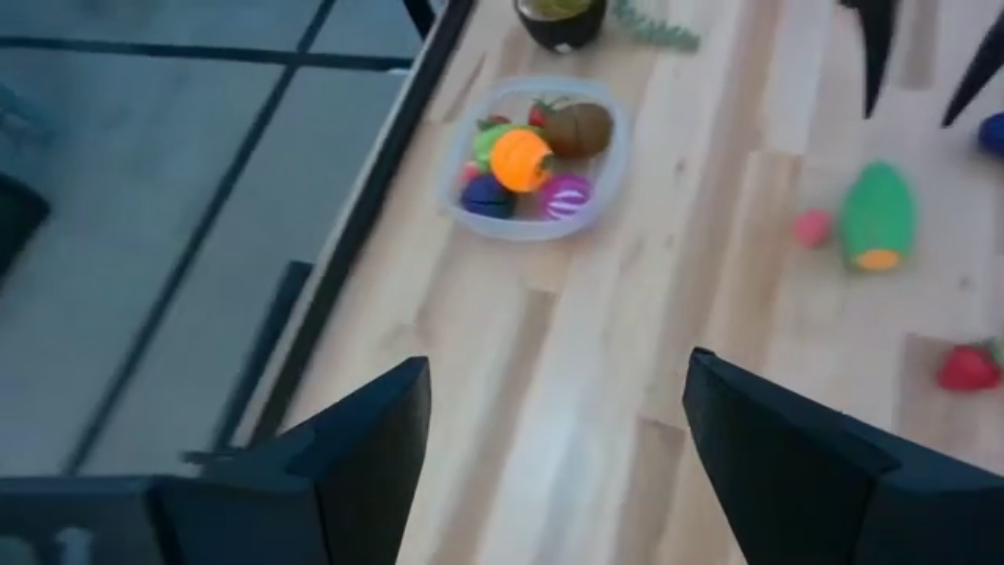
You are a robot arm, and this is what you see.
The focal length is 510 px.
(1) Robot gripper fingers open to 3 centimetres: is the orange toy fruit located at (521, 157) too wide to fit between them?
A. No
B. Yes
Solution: B.
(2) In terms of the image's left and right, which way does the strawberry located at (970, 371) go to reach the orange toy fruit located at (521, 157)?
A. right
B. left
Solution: B.
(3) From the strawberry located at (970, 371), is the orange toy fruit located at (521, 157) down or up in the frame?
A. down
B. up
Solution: B.
